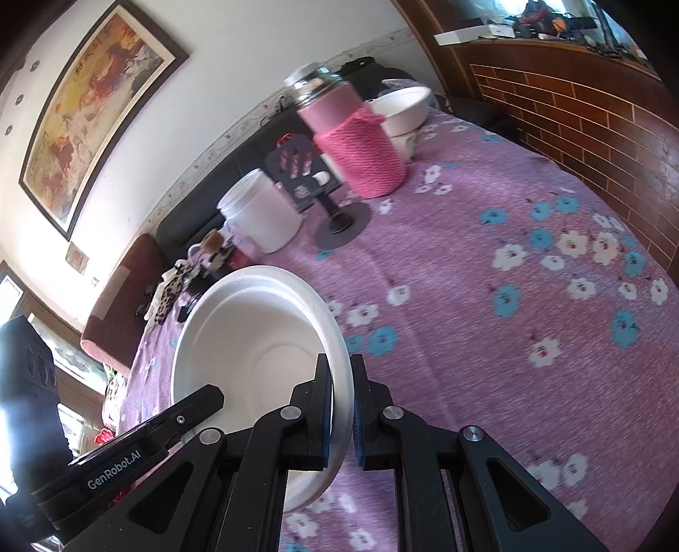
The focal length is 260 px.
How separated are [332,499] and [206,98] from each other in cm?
180.4

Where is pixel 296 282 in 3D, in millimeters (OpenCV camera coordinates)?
(-19, -5, 125)

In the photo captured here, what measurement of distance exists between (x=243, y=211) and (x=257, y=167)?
1.118 meters

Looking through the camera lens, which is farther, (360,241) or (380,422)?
(360,241)

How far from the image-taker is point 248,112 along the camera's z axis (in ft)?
4.043

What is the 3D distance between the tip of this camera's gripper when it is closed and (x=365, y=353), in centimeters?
7.5

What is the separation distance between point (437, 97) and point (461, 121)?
2.945 feet

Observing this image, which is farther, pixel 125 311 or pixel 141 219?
pixel 141 219

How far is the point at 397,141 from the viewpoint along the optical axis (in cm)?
35.4

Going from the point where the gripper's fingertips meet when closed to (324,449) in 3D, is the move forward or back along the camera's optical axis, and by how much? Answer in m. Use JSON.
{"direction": "back", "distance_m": 0.062}

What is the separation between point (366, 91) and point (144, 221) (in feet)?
5.784

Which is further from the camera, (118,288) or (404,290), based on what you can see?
(118,288)

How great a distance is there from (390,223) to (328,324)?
193 mm

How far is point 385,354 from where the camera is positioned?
190 mm

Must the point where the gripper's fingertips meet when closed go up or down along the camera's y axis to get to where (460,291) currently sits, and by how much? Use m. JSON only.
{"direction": "up", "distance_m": 0.038}

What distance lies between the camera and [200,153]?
1347 millimetres

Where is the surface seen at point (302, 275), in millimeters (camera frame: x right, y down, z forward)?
(-38, -20, 303)

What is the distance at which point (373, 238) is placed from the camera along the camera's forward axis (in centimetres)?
27.1

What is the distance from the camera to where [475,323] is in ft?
0.531

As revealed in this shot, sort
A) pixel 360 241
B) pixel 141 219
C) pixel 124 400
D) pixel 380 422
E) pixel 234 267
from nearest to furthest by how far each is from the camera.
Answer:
pixel 380 422 < pixel 360 241 < pixel 234 267 < pixel 124 400 < pixel 141 219

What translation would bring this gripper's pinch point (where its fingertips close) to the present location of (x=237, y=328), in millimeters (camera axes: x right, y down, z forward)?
(-66, -13, 37)

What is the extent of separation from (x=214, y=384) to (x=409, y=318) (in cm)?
15.3

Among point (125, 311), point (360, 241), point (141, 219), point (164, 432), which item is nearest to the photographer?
point (164, 432)

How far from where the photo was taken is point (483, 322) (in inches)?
6.23

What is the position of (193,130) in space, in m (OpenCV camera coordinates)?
(-0.893, -1.025, 1.224)

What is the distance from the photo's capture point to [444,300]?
18.5 centimetres

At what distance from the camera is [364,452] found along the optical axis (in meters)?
0.064
